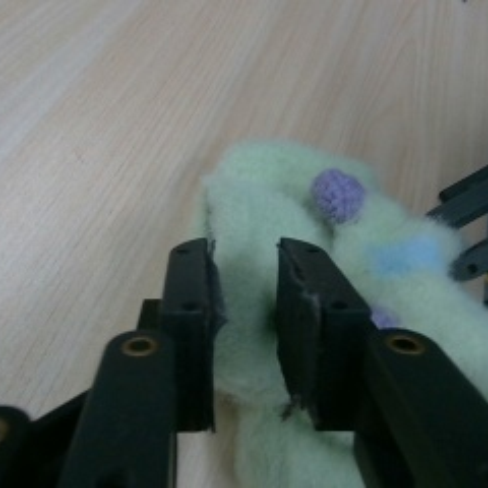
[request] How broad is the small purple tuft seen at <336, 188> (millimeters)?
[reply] To grasp the small purple tuft seen at <336, 188>, the gripper must open about 14 mm.
